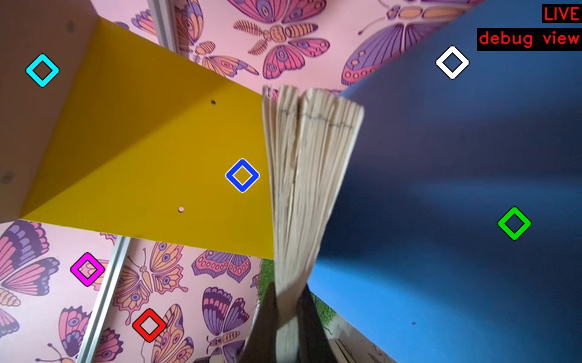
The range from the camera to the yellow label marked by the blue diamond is 27 cm.
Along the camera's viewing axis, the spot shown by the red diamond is 57 cm out.
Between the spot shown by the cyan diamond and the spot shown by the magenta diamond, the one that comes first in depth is the spot shown by the cyan diamond.
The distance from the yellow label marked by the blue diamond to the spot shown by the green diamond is 24 cm.
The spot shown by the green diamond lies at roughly 9 cm from the camera.
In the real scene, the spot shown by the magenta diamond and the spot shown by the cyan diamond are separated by 55 cm, point to point.
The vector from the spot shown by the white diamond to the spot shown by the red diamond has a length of 79 cm.
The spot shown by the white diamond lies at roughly 13 cm from the camera.
